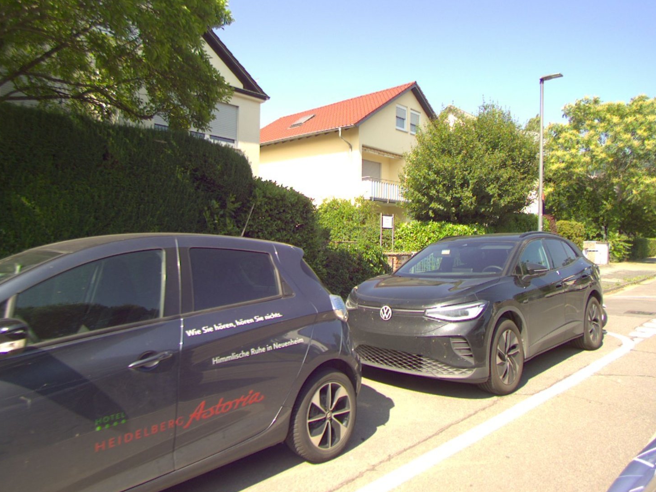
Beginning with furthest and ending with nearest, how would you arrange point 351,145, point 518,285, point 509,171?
1. point 351,145
2. point 509,171
3. point 518,285

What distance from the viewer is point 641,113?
89.4ft

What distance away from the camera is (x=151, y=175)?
22.7 feet

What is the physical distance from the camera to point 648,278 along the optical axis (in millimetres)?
19334

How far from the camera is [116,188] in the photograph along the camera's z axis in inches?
259

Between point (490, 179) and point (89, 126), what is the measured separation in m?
12.6

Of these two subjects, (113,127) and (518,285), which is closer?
(518,285)

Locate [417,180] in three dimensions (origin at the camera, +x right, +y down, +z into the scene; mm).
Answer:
(3253, -2314, 16831)

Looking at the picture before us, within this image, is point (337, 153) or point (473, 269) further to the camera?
point (337, 153)

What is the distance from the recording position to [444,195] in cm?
1576

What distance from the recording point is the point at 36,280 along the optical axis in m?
2.00

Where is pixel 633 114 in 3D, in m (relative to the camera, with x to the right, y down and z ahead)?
(16.93, -7.09, 26.60)

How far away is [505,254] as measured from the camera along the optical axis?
17.6 ft

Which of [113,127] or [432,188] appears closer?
[113,127]

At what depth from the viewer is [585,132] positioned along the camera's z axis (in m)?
31.6

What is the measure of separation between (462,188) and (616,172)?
19604 millimetres

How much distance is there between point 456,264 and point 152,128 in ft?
17.0

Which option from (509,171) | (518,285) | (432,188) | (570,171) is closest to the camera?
(518,285)

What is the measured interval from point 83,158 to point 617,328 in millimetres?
8977

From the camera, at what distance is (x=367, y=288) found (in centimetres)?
532

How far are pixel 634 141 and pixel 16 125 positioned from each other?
29613 mm

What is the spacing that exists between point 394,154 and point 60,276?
78.7 feet

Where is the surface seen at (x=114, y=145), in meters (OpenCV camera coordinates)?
(-3.23, -1.46, 6.51)
